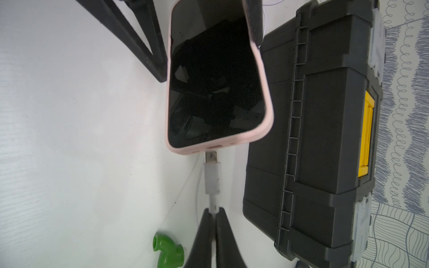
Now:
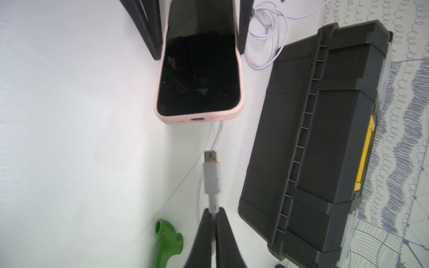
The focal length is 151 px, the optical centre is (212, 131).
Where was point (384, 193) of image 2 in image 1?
[403, 171]
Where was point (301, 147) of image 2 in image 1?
[295, 138]
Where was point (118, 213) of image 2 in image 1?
[110, 234]
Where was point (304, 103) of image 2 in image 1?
[292, 91]
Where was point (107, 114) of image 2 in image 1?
[83, 139]
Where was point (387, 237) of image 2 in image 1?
[414, 218]
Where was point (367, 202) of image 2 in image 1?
[385, 183]
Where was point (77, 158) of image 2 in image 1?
[59, 187]
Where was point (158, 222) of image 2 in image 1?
[155, 236]
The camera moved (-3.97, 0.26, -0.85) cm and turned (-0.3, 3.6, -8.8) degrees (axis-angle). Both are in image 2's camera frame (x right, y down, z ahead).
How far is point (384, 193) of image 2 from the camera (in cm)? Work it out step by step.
In image 1: (403, 171)
Lens distortion: small, but non-square pixels can throw off triangulation
Depth by eye: about 41.3 cm
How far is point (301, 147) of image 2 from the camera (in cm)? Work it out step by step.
In image 1: (295, 138)
Lens distortion: small
Without the rotation = (295, 138) rotated by (0.3, -3.6, 8.8) degrees = (281, 149)
Parallax in x = 281 - 301 = -20 px
Pixels from centre = 281 - 212 = 69 px
Depth = (focal length * move right - pixels from centre * move ahead) / parallax = (151 * (-3.97) - 69 * (-0.85)) / (-20) = (-599.47 - (-58.65)) / (-20) = -540.82 / (-20) = 27.0 cm
